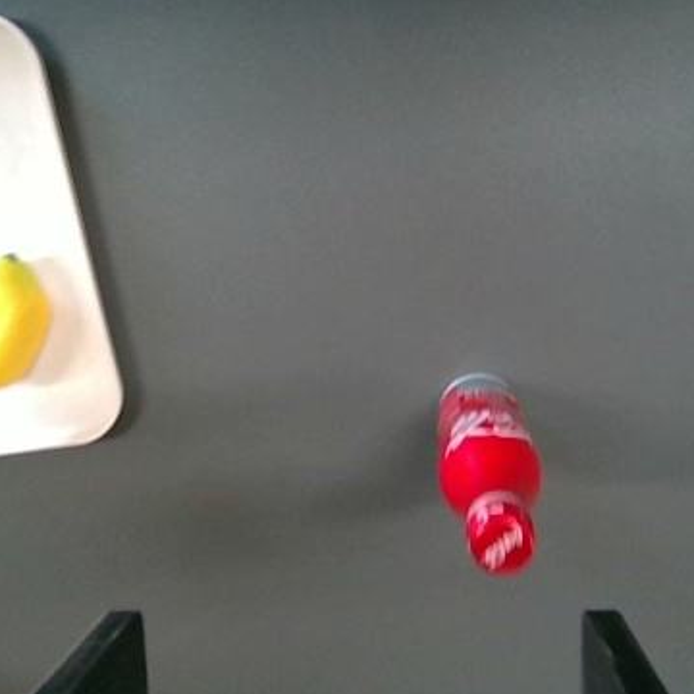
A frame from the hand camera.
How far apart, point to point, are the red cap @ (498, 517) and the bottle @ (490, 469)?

3.1 centimeters

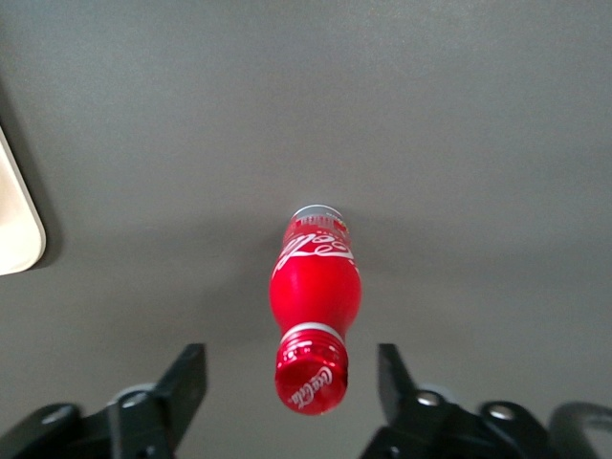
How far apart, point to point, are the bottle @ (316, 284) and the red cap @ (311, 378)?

5.0 centimeters

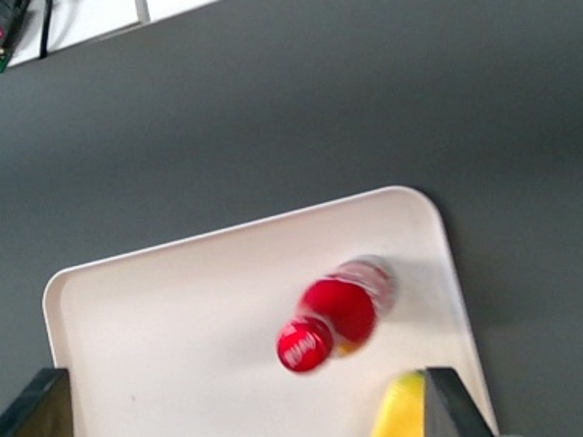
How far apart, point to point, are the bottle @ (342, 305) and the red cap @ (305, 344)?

4.1 centimeters

